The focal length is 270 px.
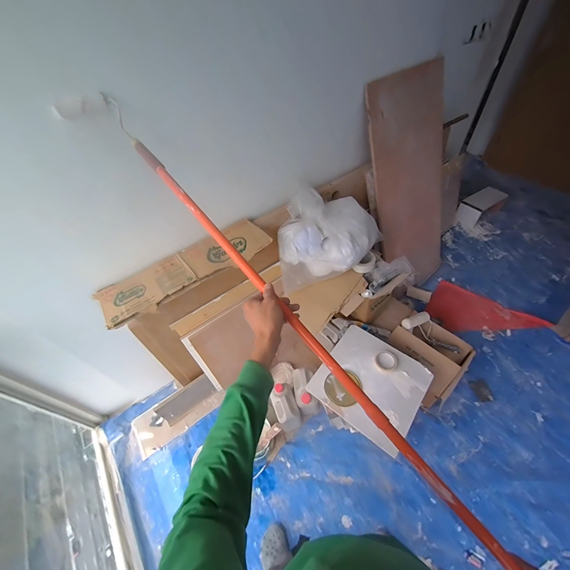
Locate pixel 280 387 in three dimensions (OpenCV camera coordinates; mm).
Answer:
(-22, 515, 1332)

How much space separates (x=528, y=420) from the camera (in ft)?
4.47

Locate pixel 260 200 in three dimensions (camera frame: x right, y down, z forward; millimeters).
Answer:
(-114, -393, 1235)

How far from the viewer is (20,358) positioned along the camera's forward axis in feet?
3.35

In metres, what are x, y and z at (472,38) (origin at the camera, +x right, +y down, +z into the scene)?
(1.148, -1.506, 1.627)

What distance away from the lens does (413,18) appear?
1.32 m

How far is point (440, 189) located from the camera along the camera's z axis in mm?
1932

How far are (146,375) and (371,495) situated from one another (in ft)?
4.18

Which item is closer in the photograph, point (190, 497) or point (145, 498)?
point (190, 497)

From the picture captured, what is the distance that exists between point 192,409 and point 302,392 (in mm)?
664

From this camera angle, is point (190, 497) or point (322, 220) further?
point (322, 220)

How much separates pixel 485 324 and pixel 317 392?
1.31 metres

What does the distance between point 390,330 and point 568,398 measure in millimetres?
996

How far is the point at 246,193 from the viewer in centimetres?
121.9

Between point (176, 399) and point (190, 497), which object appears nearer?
point (190, 497)

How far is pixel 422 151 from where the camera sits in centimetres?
156.1

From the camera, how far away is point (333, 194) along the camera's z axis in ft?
4.69

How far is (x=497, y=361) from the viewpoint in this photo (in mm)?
1549

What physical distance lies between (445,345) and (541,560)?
33.88 inches

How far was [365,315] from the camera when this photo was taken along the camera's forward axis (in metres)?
1.41

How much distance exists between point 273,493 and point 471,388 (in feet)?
3.87
